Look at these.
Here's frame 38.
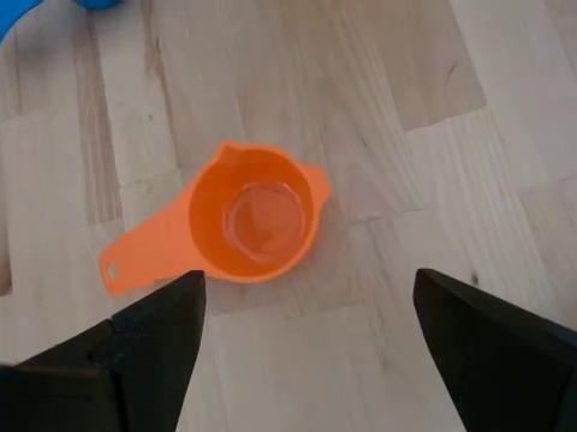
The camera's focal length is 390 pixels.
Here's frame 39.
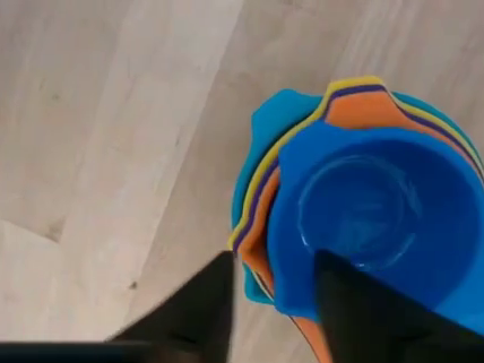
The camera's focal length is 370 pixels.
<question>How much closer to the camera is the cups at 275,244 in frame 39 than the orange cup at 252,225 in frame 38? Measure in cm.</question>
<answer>12.9 cm</answer>
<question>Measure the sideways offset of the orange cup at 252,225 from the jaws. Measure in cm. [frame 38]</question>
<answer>left by 2.3 cm</answer>
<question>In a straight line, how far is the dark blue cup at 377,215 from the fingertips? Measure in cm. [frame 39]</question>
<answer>around 4.1 cm</answer>
